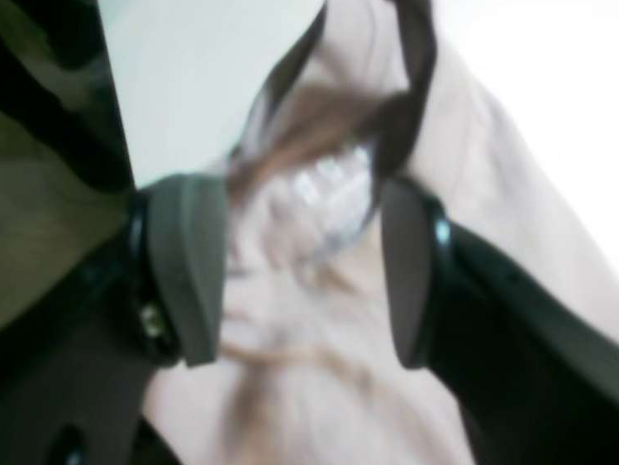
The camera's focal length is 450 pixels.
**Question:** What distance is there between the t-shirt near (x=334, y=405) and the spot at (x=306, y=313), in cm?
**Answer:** roughly 4 cm

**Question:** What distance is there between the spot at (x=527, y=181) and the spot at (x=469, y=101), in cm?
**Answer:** roughly 5 cm

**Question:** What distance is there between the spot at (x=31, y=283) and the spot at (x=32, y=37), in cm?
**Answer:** roughly 59 cm

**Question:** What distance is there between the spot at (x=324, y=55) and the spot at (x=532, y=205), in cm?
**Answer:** roughly 12 cm

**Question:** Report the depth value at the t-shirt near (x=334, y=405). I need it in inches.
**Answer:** 8 in or so.

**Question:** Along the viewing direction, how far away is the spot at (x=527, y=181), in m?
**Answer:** Looks like 0.21 m.

